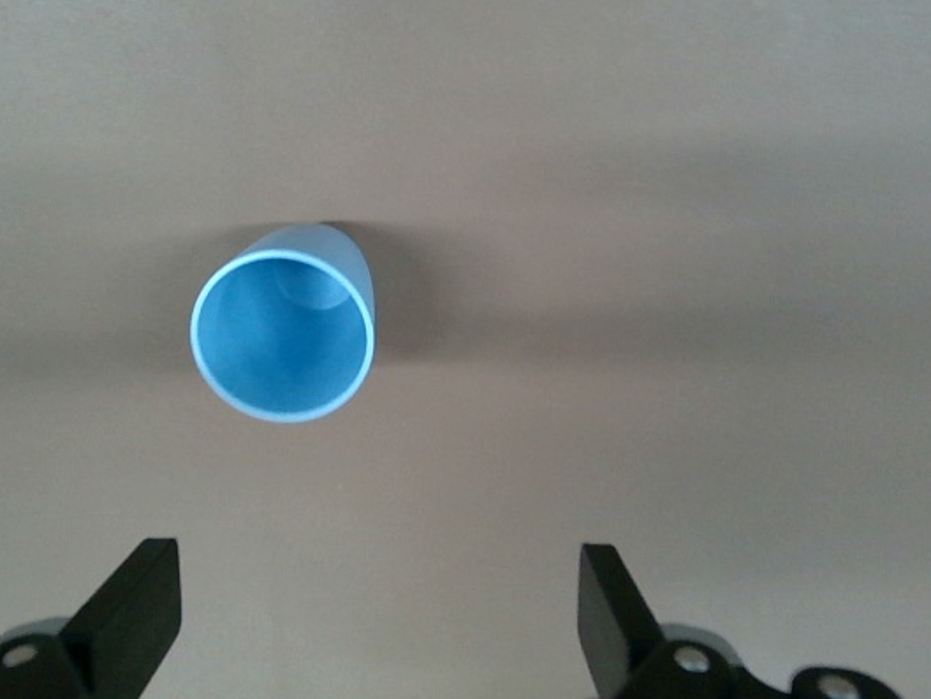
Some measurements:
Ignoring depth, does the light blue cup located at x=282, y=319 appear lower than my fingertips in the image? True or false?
false

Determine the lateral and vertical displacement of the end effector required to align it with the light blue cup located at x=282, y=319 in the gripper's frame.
6.9 cm left / 2.9 cm up

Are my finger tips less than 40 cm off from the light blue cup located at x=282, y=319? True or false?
true

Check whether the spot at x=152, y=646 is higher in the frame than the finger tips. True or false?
false

